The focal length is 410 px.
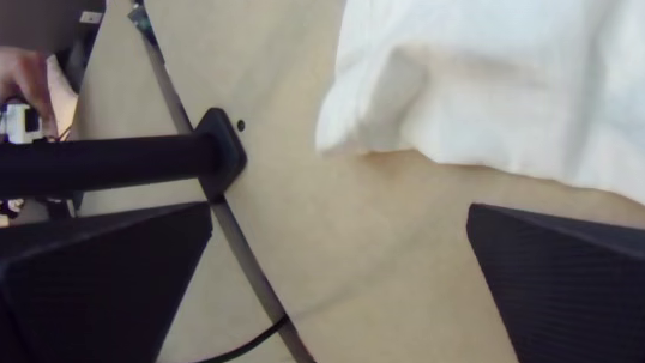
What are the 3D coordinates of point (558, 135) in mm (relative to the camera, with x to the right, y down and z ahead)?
(85, -14, 131)

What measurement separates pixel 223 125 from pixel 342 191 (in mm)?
93

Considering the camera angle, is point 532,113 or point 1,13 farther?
point 1,13

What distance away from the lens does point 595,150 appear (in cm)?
12.3

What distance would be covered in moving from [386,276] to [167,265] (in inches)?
4.91

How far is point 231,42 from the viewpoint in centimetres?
23.9

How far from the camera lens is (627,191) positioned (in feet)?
0.383

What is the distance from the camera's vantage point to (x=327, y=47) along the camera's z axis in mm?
193

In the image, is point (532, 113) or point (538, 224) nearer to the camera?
point (538, 224)

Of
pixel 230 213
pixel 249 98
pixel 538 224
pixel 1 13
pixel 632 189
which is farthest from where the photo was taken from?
pixel 1 13

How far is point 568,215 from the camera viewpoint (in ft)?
0.436

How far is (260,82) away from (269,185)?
59 mm

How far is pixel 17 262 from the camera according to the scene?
0.046 metres

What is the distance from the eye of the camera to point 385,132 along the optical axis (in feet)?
0.518

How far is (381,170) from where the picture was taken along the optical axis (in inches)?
7.22

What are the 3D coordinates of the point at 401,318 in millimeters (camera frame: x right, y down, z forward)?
(36, 67, 189)

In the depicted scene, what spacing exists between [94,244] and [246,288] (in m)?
0.210
